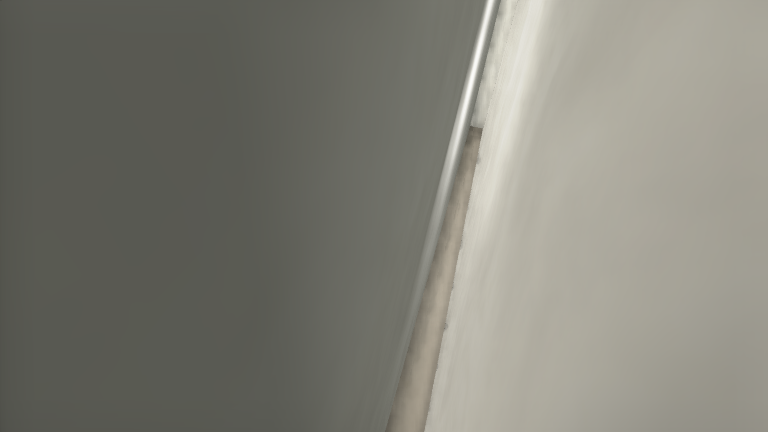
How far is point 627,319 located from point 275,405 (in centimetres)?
18.3

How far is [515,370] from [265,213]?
0.36 meters

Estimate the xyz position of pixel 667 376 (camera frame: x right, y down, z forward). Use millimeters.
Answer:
(121, 69, 146)

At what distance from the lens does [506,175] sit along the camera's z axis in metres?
0.83

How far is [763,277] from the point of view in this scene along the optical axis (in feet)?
0.37

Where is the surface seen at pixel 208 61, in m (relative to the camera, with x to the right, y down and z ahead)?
(-0.030, -0.026, 0.058)

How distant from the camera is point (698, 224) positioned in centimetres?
15.0

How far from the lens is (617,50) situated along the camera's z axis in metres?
0.30

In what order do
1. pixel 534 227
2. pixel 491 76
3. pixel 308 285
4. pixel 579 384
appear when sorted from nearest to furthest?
pixel 308 285 < pixel 579 384 < pixel 534 227 < pixel 491 76

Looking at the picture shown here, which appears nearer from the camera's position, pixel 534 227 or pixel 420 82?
pixel 420 82

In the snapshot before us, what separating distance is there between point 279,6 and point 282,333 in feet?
0.32

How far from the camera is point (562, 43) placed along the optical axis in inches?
21.75

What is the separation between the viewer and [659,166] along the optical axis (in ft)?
0.63

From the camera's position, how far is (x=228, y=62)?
62mm

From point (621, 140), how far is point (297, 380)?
0.26 metres

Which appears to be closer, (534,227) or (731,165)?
(731,165)

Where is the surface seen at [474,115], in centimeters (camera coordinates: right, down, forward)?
(103.3, -114.7, 388.3)

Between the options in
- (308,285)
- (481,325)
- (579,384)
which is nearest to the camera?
(308,285)

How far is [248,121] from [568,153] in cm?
37.7

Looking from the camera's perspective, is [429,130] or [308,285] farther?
[429,130]

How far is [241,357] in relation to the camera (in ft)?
0.31

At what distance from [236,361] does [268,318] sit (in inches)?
0.60

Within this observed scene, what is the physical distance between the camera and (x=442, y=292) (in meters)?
1.95
